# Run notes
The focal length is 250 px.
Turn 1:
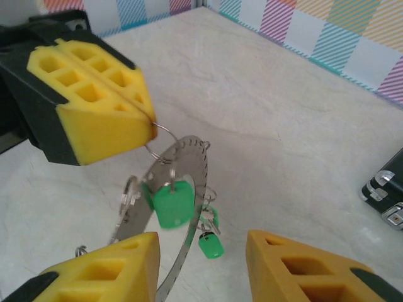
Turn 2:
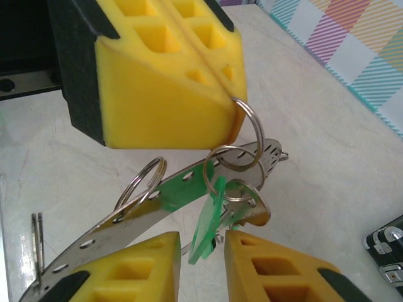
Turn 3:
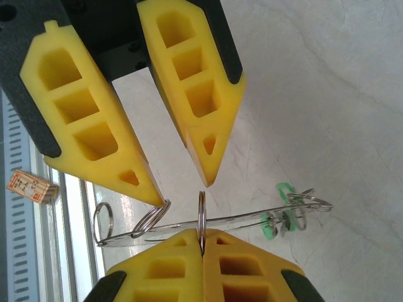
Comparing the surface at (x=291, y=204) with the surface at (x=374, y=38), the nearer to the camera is the surface at (x=291, y=204).
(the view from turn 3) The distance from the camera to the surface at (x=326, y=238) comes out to 30 cm.
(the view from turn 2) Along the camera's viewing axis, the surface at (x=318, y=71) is 61 cm out.
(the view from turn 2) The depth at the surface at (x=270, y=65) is 59 cm.
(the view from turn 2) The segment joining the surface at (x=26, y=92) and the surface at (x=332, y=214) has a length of 42 cm.
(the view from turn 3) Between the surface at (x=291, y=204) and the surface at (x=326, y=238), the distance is 6 cm.
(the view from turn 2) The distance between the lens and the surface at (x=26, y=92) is 11 cm.
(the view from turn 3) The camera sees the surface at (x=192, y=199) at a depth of 33 cm.
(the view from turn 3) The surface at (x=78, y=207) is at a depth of 34 cm.
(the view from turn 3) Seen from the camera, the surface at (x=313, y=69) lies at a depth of 36 cm.
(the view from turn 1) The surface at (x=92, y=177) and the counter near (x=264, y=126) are 31 cm apart.
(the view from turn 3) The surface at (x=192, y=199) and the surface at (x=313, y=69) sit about 26 cm from each other.
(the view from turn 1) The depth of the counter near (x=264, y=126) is 46 cm.
